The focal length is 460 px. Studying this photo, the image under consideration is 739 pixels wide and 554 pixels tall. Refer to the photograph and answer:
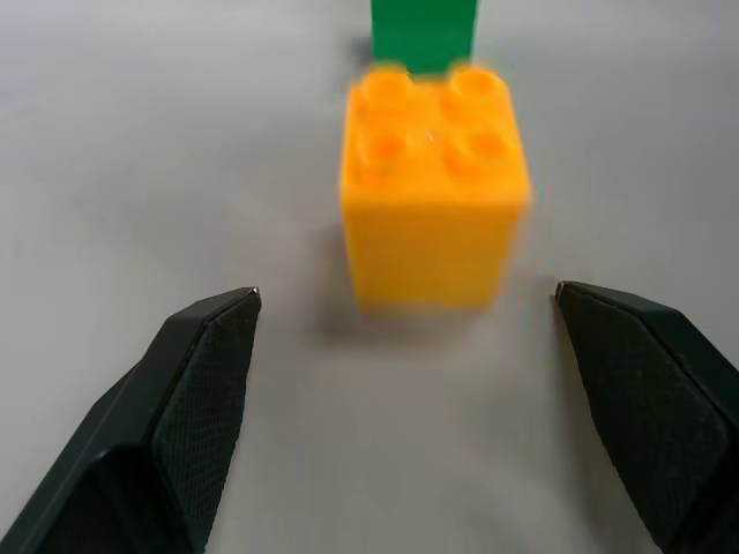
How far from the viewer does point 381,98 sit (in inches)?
3.33

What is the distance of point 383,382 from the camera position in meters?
0.091

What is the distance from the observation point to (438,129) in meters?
0.081

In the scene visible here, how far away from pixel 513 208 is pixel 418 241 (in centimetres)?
1.7

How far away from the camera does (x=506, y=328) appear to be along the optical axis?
0.315 feet

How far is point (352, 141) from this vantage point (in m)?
0.081

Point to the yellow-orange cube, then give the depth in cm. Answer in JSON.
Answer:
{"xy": [434, 191], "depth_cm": 7.5}

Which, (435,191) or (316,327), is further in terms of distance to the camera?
(316,327)

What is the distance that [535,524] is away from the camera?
0.245 ft

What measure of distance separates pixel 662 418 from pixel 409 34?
0.116 m

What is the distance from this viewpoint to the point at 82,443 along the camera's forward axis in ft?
0.183

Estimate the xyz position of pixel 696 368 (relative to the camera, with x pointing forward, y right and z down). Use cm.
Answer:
(6.2, 4.5, 1.3)

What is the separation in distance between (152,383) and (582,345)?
0.077 metres

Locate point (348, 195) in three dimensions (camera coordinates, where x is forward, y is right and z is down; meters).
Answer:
(0.076, -0.004, -0.013)

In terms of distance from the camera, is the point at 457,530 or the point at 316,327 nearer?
the point at 457,530

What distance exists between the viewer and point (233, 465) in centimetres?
8.3

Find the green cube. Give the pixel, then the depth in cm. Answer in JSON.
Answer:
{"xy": [422, 28], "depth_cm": 12.9}
